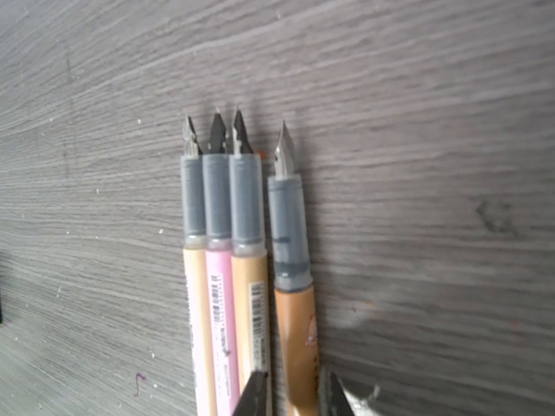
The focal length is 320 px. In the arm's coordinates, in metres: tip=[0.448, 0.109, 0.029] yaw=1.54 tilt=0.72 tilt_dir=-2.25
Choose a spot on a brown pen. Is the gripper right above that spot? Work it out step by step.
Brown pen: pixel (297, 325)
Where the gripper would land: (301, 378)
Offset right in the image ≈ -0.001 m
Offset up in the image ≈ 0.015 m
Image right, in the arm's axes = (cos(yaw), sin(yaw)) = (cos(1.54), sin(1.54)) = (0.031, 1.000)
Image up, in the arm's axes = (-sin(yaw), cos(yaw)) = (-1.000, 0.031)
Move = offset right * image right + offset up * image up = -0.001 * (0.031, 1.000) + 0.015 * (-1.000, 0.031) = (-0.015, -0.001) m
New position = tip + move = (0.448, 0.109) + (-0.015, -0.001) = (0.433, 0.108) m
Distance to move = sqrt((-0.015)^2 + (-0.001)^2) = 0.015 m
Lined up (within 0.02 m)? 0.015 < 0.02, so yes
